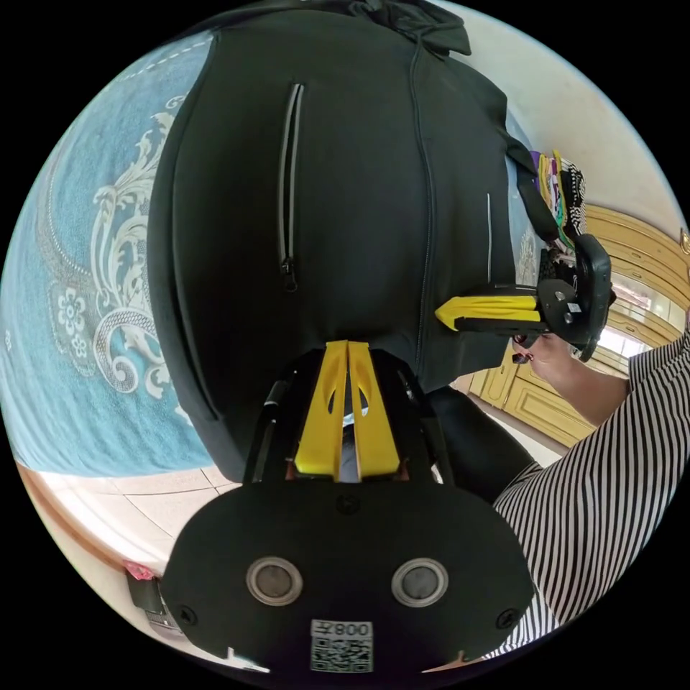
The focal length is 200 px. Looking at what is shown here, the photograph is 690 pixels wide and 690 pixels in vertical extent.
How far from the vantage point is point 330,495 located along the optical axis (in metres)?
0.05

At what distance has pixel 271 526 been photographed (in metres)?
0.04

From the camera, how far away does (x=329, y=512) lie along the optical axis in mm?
45

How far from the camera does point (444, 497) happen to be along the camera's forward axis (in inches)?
1.81

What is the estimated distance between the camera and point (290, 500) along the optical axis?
47mm

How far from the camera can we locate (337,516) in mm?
44

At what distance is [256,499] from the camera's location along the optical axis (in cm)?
4.5
